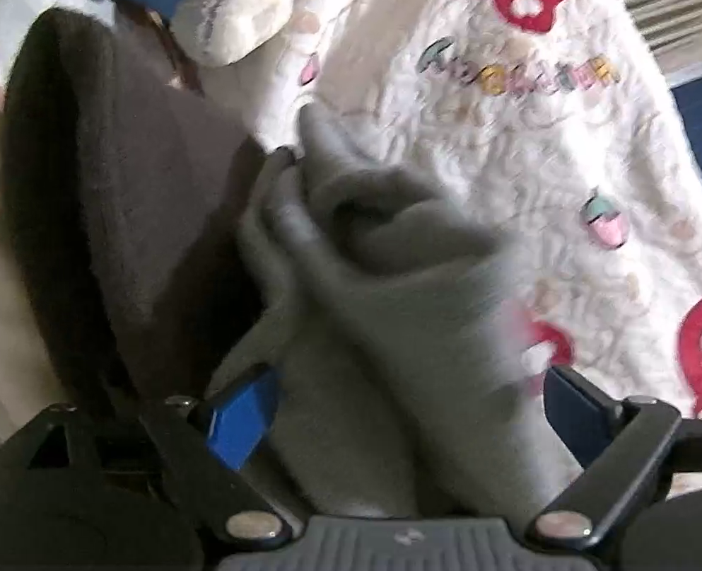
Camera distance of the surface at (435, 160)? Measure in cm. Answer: 55.7 cm
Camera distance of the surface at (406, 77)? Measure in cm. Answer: 55.1 cm
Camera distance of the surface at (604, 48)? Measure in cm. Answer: 55.8 cm
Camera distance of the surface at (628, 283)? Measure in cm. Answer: 55.0 cm
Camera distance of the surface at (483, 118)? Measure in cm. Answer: 54.9 cm
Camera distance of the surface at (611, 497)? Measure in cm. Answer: 6.5 cm
